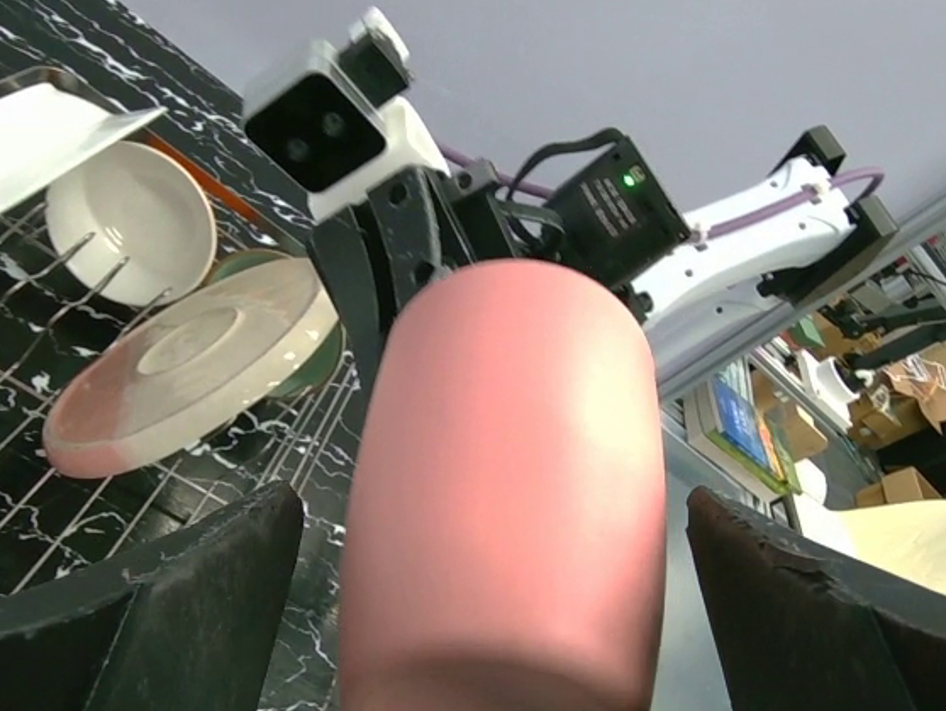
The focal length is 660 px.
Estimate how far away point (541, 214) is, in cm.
29.5
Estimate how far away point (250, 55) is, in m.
0.781
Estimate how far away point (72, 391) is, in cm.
42.6
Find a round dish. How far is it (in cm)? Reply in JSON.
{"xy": [146, 211], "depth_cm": 48.9}
